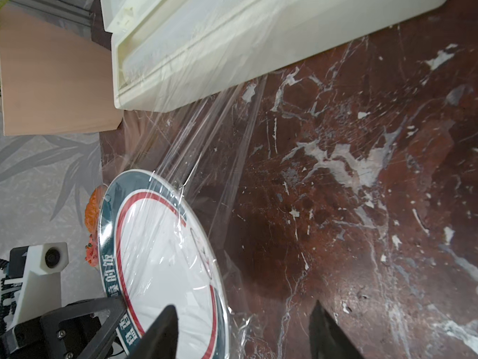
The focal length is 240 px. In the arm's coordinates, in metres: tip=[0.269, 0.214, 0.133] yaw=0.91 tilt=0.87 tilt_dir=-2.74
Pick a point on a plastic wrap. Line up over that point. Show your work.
Plastic wrap: at (204, 140)
Where the gripper would land: (363, 240)
Error right in the image ~ -0.200 m
Error up in the image ~ 0.079 m
Image right, in the arm's axes = (cos(yaw), sin(yaw)) = (cos(0.91), sin(0.91)) = (0.614, 0.790)
Image up, in the arm's axes = (-sin(yaw), cos(yaw)) = (-0.790, 0.614)
Move = error right * image right + error up * image up = -0.200 * (0.614, 0.790) + 0.079 * (-0.790, 0.614) = (-0.185, -0.109) m
Target = tip + move = (0.269, 0.214) + (-0.185, -0.109) = (0.084, 0.105) m
Length of the move = sqrt((-0.185)**2 + (-0.109)**2) = 0.215 m
Lined up already (within 0.02 m)? 0.215 >= 0.02, so no
